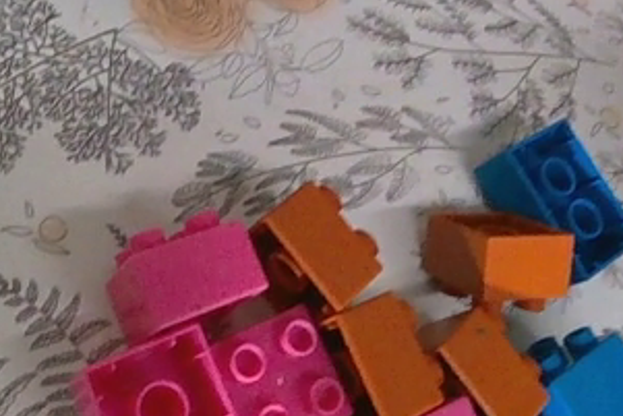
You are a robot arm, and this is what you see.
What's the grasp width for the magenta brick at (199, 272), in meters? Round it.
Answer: 0.02 m.
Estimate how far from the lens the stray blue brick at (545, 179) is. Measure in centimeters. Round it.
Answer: 26 cm.
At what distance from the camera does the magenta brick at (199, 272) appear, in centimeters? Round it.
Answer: 20 cm.
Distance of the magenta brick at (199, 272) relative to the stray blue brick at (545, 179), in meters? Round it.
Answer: 0.13 m.
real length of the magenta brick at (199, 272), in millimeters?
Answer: 40 mm.
